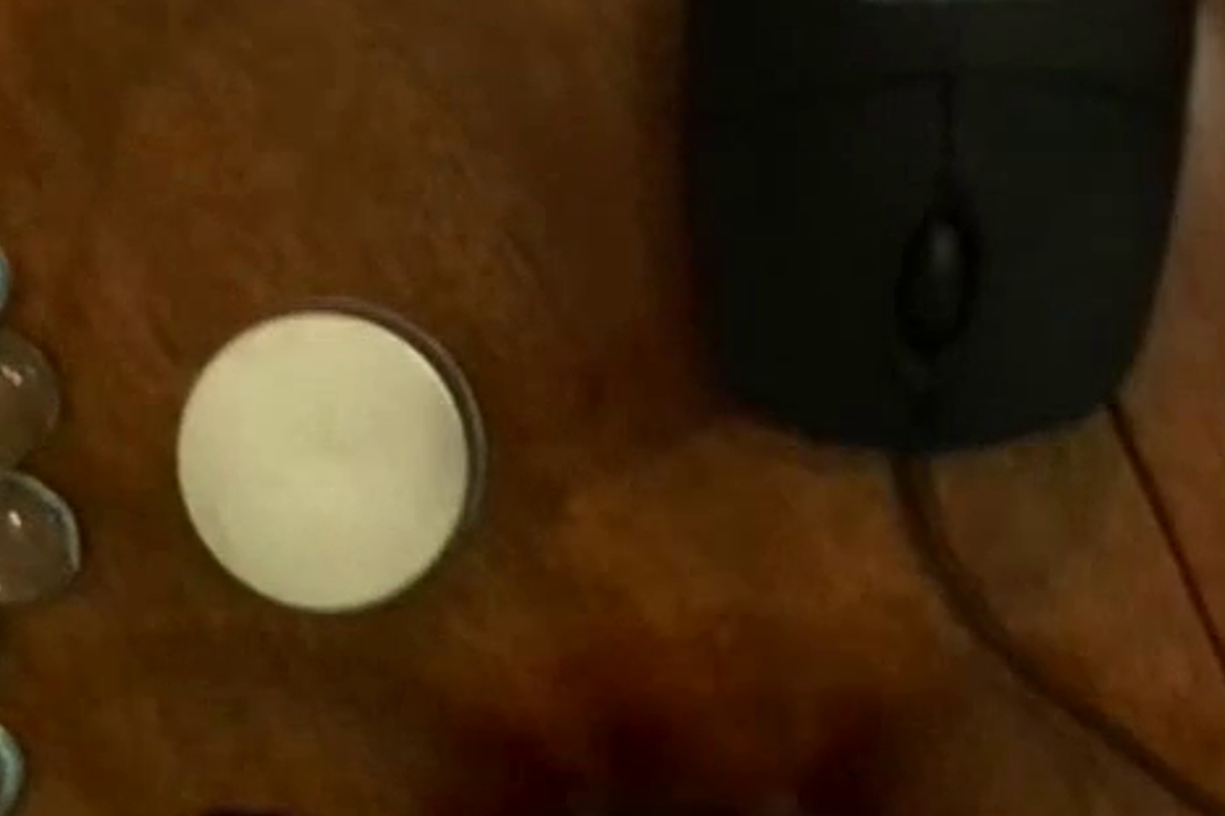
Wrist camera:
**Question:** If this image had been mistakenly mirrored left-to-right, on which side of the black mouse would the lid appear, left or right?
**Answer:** right

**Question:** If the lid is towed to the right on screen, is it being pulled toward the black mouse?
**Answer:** yes

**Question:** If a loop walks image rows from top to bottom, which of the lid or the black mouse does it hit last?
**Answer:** the lid

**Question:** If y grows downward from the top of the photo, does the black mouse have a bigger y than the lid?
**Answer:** no

